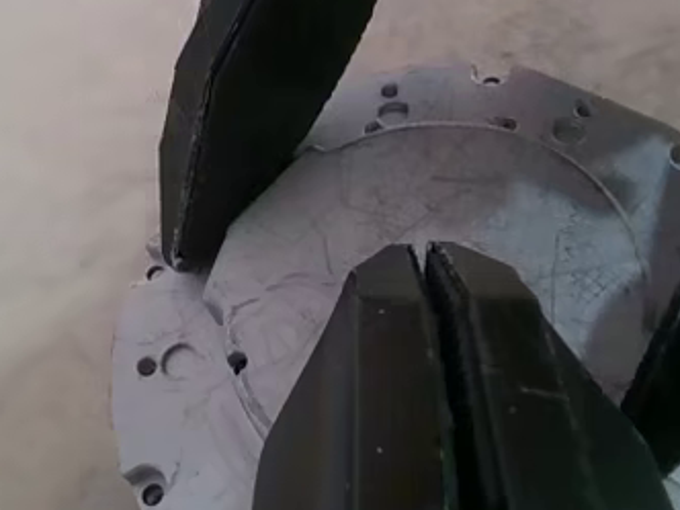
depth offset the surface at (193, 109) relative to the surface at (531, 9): -0.068 metres
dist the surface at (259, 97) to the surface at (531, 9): 0.089 metres
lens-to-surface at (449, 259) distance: 0.097 metres
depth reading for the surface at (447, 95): 0.135 metres
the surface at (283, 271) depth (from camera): 0.120 metres
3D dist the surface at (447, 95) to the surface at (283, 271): 0.042 metres
